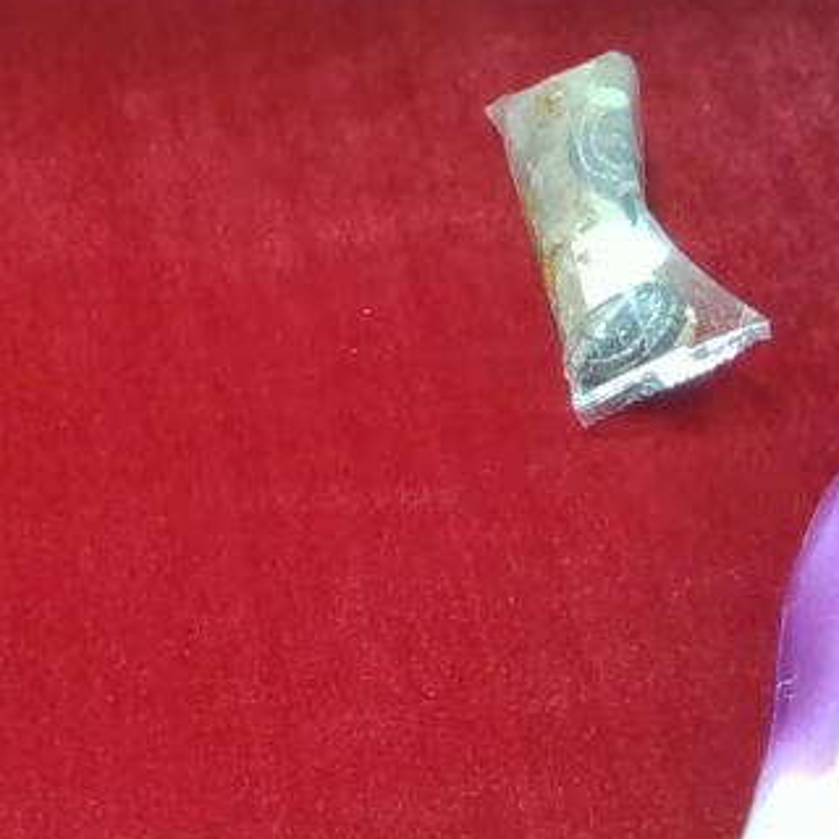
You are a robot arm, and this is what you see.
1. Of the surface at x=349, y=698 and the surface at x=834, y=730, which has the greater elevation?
the surface at x=834, y=730
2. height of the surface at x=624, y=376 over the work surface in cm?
1.8 cm
